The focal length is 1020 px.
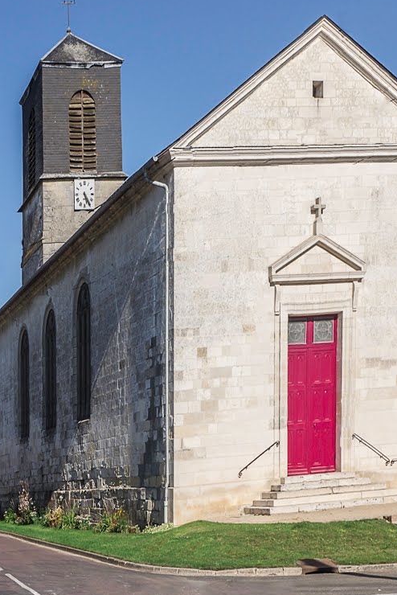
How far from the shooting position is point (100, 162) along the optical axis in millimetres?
35211

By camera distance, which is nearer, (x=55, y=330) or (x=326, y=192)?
(x=326, y=192)

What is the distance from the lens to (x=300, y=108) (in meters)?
19.4

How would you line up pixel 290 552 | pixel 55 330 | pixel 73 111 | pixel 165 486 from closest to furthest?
1. pixel 290 552
2. pixel 165 486
3. pixel 55 330
4. pixel 73 111

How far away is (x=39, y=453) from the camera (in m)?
31.0

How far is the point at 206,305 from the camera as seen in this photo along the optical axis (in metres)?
18.5

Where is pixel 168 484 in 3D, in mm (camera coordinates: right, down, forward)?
(-541, 3352, 18266)

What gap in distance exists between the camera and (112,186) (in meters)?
35.2

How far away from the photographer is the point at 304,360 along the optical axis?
19.2 meters

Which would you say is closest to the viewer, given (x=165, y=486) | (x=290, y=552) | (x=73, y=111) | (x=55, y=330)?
(x=290, y=552)

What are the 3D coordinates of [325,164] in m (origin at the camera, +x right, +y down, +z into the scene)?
(2.42, -2.54, 19.35)

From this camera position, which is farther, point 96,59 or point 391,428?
point 96,59

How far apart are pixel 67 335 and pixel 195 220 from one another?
988 cm

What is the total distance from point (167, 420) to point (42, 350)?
43.7 feet

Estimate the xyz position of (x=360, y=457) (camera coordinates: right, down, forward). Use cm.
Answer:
(304, 300, 1906)

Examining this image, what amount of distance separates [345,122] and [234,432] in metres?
6.34

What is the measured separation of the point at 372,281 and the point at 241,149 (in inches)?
140

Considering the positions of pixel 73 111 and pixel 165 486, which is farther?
pixel 73 111

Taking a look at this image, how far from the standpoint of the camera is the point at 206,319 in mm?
18522

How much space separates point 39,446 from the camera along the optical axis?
31.1 meters

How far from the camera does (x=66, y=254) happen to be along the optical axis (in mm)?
26865

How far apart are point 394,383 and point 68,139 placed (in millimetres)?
19282

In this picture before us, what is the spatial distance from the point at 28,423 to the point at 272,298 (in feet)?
55.6
